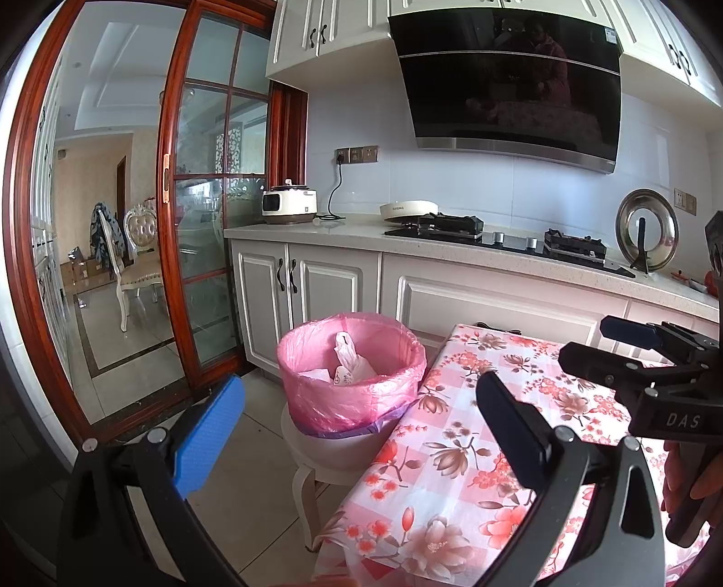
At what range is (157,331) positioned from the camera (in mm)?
1860

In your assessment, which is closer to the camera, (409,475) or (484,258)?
(409,475)

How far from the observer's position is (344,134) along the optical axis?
1377 mm

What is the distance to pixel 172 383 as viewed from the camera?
128.4 centimetres

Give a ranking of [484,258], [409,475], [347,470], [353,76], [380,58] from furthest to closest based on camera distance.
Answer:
[353,76]
[380,58]
[484,258]
[347,470]
[409,475]

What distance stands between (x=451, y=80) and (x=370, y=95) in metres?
0.553

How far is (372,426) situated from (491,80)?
1173 mm

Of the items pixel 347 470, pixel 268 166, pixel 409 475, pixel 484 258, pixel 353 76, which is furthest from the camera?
pixel 268 166

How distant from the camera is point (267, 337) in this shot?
4.058ft

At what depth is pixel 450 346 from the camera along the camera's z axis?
1.991ft

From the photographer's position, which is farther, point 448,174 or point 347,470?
point 448,174

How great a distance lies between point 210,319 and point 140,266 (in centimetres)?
155.1

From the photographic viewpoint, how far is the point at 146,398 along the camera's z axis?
3.637 ft

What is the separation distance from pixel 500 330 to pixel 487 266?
0.572 ft

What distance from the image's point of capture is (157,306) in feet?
7.681

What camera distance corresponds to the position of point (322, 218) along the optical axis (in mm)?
1450

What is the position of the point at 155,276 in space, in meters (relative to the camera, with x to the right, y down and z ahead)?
(-1.791, -0.151, 1.959)

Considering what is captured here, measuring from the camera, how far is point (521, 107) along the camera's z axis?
77.3 centimetres

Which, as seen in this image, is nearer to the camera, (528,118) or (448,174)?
(528,118)

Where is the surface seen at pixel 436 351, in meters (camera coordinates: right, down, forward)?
(0.230, 0.177, 0.825)

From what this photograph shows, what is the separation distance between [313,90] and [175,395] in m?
1.913

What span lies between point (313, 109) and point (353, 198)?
656 millimetres

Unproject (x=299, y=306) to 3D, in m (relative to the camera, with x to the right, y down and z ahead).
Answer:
(-0.238, 0.051, 1.068)
